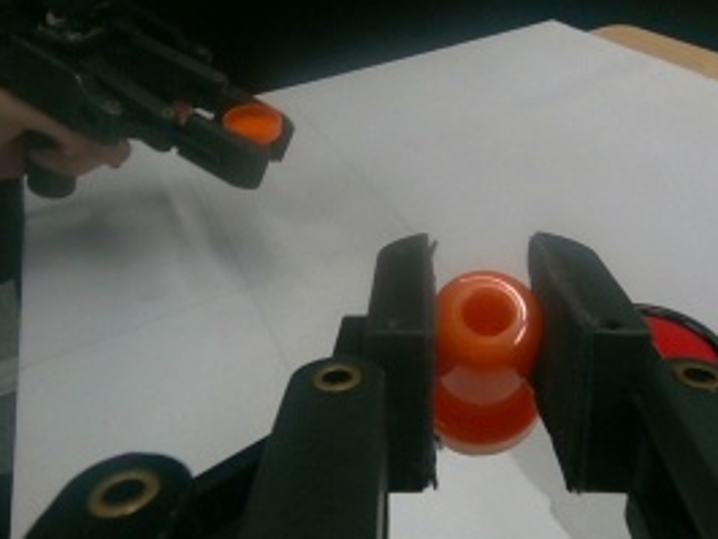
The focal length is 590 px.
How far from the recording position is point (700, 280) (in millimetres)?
264

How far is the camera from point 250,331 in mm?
284

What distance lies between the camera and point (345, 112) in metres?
0.461

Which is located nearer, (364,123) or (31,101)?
(31,101)

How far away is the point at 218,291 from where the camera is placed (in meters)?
0.312

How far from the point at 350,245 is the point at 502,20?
0.538 meters

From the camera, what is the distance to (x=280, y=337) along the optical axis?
27.9 centimetres

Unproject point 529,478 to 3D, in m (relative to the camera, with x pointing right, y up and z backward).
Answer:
(0.060, -0.073, -0.203)

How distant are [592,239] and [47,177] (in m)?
0.292

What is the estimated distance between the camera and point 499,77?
1.570 feet

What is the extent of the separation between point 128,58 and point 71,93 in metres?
0.049

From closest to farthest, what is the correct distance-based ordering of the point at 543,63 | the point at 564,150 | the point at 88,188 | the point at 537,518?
the point at 537,518 < the point at 564,150 < the point at 88,188 < the point at 543,63

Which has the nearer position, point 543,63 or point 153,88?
point 153,88

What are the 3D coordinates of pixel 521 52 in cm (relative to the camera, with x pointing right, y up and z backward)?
(14.7, 19.7, -51.5)

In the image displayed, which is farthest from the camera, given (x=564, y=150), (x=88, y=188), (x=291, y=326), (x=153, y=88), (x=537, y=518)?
(x=88, y=188)

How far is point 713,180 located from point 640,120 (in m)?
0.086

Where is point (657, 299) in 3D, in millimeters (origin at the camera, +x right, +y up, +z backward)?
(138, -14, -259)

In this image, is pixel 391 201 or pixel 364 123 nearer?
pixel 391 201

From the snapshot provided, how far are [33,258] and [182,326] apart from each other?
12.4 cm

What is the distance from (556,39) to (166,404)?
1.544 feet

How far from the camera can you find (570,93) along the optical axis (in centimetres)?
43.9

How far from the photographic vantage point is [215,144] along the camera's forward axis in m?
0.271

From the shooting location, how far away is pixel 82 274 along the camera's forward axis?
33.9 centimetres
